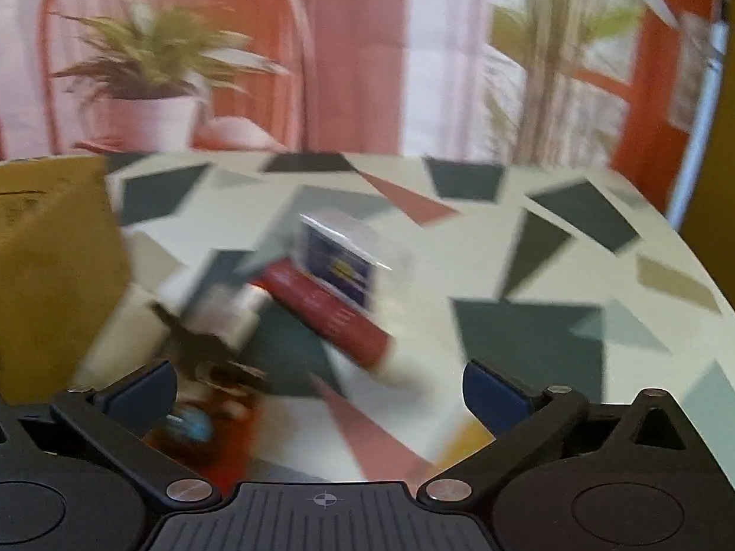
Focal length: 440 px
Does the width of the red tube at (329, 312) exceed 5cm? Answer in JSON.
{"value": false}
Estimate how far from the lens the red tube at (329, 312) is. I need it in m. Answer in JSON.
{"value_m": 0.256}
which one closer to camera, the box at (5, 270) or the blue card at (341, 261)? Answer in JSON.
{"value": "box"}
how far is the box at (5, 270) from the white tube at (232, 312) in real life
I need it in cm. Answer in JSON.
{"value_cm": 13.8}
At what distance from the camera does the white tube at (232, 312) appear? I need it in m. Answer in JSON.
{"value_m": 0.267}
